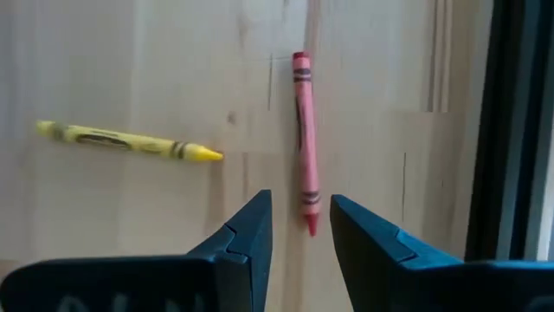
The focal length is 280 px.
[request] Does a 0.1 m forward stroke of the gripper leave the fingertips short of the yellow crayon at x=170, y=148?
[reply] no
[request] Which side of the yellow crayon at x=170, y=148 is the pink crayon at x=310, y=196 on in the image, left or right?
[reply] right
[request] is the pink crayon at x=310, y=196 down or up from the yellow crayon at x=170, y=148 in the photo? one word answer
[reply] down
